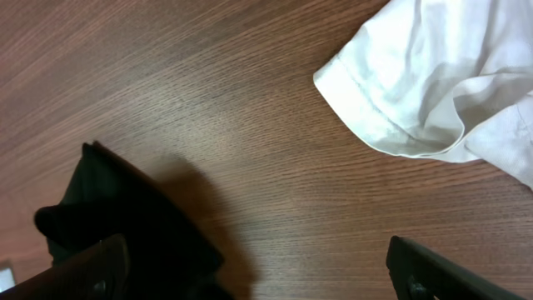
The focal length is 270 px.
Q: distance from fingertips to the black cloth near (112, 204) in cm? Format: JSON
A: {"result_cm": 25.4}
